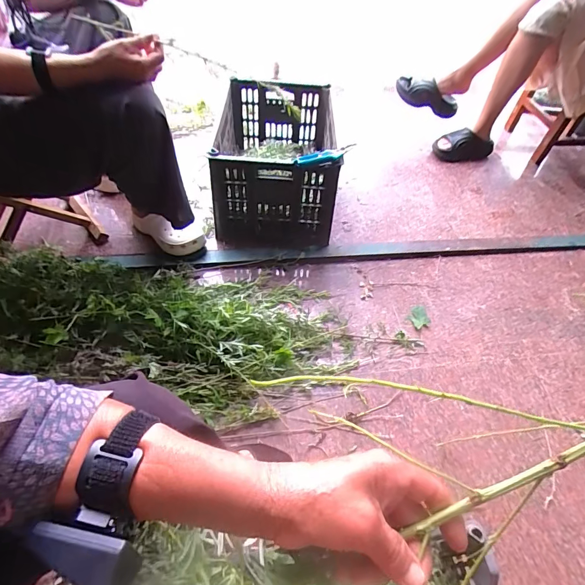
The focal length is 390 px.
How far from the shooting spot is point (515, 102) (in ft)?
4.770

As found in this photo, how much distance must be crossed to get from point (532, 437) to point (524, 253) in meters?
0.574

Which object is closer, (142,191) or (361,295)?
(142,191)

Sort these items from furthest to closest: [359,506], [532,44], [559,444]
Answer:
[532,44] → [559,444] → [359,506]

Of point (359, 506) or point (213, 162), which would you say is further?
point (213, 162)

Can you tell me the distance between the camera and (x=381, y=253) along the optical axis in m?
1.122

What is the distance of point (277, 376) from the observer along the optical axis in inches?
33.93

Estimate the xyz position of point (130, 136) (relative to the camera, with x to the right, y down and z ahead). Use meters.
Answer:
(-0.275, -0.265, 0.656)

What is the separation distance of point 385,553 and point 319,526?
0.044 m

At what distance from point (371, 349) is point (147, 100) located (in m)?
0.697

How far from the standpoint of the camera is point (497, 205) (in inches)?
50.43

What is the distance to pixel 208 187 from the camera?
3.820ft

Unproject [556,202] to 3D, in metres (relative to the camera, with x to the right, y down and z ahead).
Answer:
(0.900, -0.309, 1.318)

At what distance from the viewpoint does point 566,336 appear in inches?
39.31

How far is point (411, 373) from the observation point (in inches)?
35.87

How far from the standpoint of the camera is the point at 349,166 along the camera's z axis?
1.235 m

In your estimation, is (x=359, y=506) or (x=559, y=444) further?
(x=559, y=444)

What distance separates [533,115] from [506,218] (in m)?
0.594

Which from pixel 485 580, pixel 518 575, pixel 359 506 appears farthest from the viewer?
pixel 518 575

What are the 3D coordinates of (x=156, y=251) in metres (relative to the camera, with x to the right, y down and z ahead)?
(-0.367, -0.110, 1.045)

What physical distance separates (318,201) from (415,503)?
2.658 ft

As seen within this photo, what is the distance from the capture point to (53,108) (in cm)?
64.6

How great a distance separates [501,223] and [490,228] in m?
0.051
